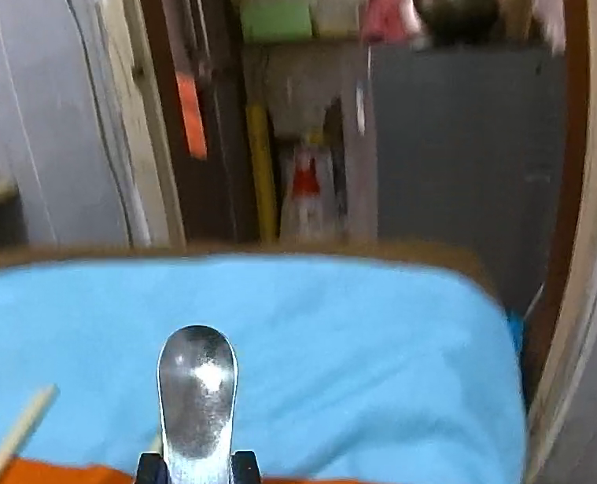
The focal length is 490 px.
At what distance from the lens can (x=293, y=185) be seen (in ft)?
5.554

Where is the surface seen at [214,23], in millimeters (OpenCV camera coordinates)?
(-218, -678, 1361)

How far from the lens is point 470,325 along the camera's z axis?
25.8cm

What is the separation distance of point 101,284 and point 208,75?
48.62 inches

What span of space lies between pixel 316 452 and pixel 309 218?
1489 millimetres

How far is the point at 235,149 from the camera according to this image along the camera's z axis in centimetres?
152.9

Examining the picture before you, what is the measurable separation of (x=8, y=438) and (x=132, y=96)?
0.571 m

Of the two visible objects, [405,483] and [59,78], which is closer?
[405,483]

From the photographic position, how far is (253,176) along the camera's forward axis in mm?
1668

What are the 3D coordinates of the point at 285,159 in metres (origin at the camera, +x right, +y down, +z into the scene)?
(-0.044, -0.322, 1.865)

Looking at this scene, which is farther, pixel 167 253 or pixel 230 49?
pixel 230 49

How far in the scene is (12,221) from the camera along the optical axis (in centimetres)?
73.4

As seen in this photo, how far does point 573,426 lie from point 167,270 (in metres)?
0.897

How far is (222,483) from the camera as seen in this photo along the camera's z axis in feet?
0.349

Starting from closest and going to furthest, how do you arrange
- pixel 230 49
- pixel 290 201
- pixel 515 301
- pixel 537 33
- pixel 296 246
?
pixel 296 246
pixel 537 33
pixel 515 301
pixel 230 49
pixel 290 201

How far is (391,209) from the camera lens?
3.517 feet

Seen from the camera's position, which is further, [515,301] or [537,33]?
[515,301]

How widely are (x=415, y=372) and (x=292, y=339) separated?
6.6cm

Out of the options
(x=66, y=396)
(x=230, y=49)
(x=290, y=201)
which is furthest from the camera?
(x=290, y=201)

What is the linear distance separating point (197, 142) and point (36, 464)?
1379 mm

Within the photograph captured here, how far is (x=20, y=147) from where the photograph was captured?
68.1 cm

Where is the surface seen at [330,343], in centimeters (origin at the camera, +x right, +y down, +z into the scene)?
(1.7, 5.1, 24.4)

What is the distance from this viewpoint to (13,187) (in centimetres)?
70.3
